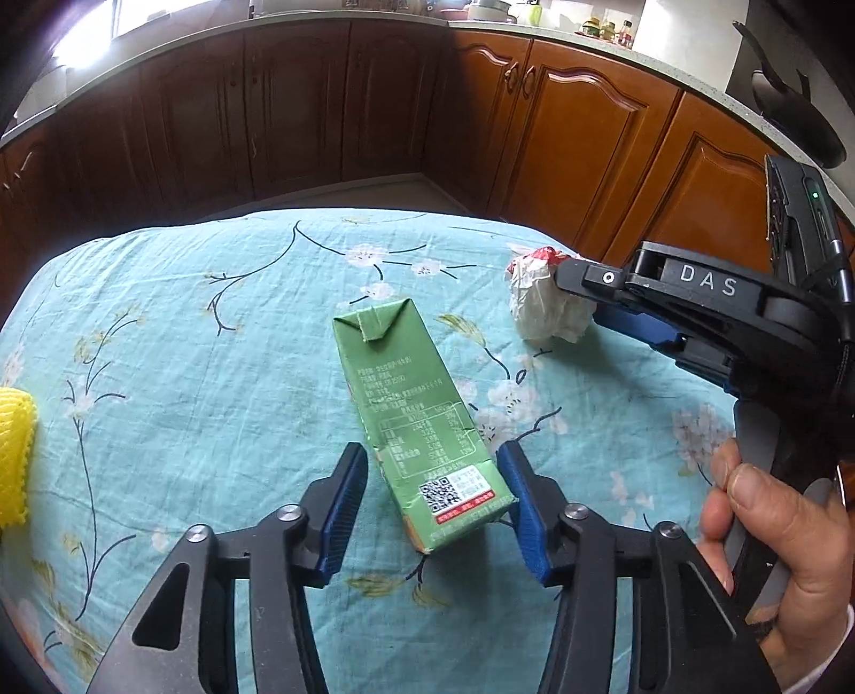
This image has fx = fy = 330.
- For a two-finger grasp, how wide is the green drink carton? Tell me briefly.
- 1.3 in wide.
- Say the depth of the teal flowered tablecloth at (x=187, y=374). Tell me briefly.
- Maybe 5.5 in.
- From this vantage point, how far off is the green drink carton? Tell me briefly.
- 4.2 in from the camera.
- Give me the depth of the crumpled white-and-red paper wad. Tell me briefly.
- It's roughly 6.4 in from the lens.
